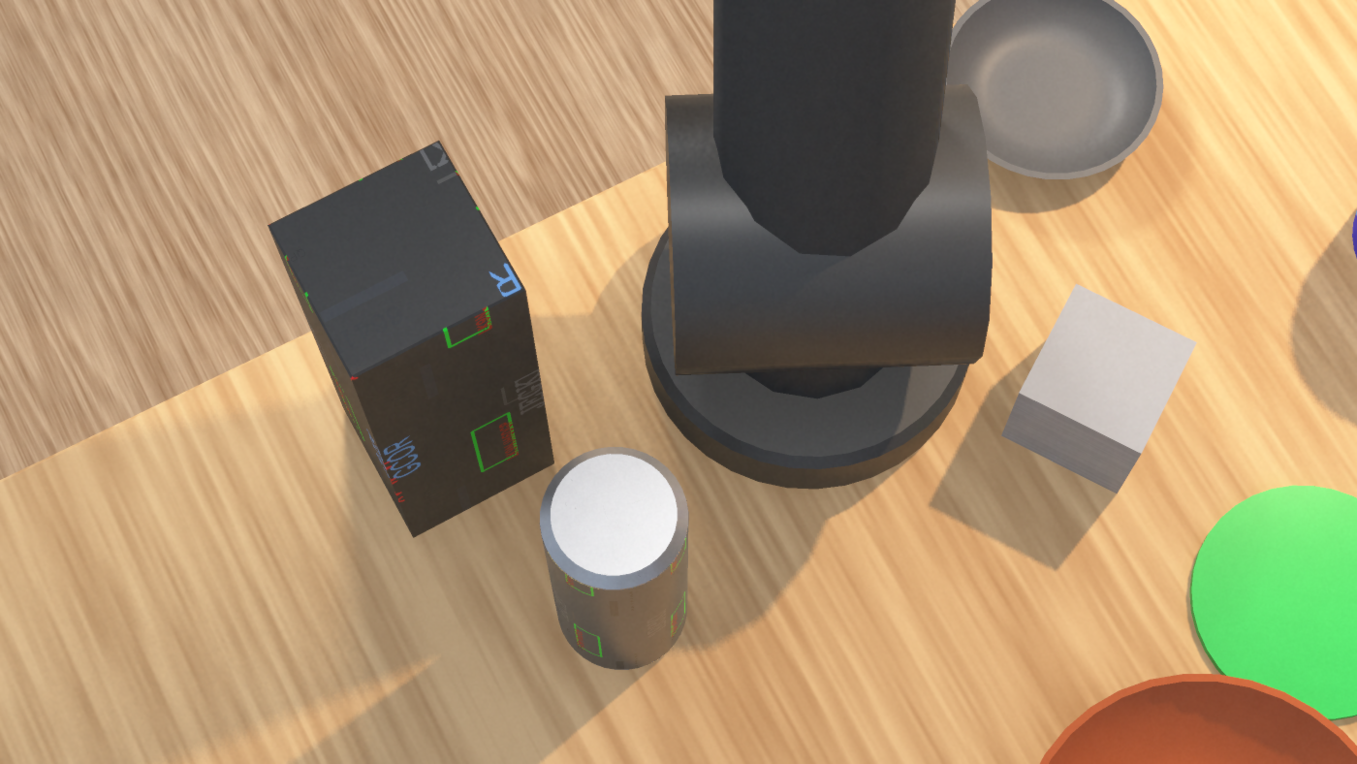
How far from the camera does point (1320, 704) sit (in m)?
0.919

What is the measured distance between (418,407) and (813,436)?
0.181 meters

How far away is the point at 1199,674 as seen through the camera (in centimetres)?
89.6

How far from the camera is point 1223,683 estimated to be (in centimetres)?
89.5

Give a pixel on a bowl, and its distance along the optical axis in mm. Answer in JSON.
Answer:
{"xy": [1057, 82], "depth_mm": 1015}

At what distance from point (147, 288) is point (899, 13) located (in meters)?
1.102

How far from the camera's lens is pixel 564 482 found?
32.09 inches

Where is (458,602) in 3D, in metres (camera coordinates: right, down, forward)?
(-0.090, 0.090, 0.938)

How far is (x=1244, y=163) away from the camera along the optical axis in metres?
1.006

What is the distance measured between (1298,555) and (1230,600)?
35mm

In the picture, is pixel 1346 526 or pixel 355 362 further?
pixel 1346 526

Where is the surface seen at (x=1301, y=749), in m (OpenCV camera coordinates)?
(0.244, 0.144, 0.899)

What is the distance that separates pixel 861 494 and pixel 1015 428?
0.069 m

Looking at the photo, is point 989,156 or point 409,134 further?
point 409,134

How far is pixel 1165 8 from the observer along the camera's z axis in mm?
1032

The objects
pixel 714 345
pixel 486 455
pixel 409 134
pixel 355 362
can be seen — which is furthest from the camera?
pixel 409 134

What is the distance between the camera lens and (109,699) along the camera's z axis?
3.032 ft

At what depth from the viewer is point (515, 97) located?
178.2 cm

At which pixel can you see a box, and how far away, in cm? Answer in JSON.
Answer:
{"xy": [422, 334], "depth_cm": 77.2}
